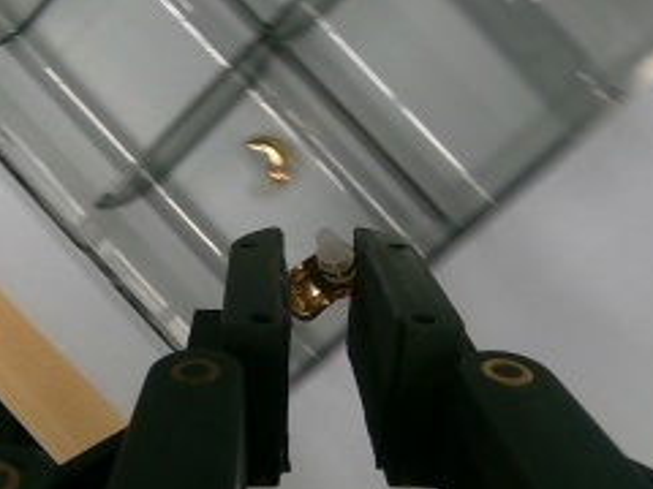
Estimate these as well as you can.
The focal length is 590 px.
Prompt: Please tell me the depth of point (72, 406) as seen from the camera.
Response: 7.5 inches

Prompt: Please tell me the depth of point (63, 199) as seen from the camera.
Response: 6.5 inches

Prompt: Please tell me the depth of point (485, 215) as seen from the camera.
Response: 6.3 inches

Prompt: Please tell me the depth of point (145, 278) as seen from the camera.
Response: 6.6 inches

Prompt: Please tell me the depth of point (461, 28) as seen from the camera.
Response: 6.1 inches

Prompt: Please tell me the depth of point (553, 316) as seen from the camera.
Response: 6.4 inches

